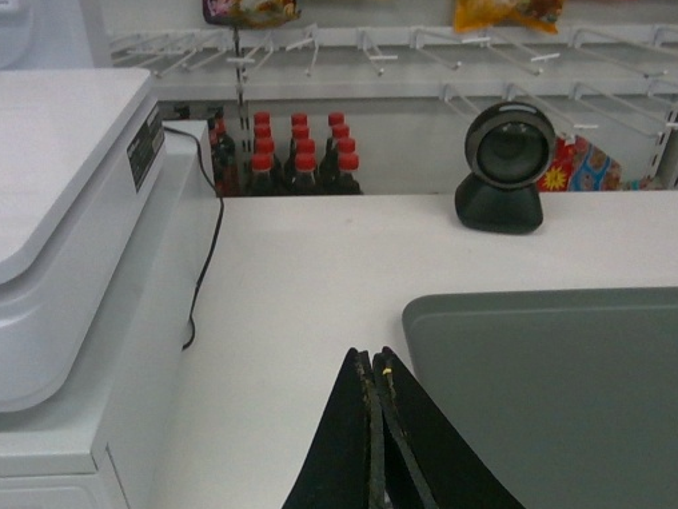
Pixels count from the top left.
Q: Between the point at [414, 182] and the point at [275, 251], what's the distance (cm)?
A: 65.5 cm
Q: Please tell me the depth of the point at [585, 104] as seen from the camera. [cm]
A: 109.4 cm
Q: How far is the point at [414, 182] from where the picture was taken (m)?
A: 1.165 m
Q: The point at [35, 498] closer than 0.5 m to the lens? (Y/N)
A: Y
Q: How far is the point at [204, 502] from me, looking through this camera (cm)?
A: 33.2 cm
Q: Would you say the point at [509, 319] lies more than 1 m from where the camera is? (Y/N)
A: N
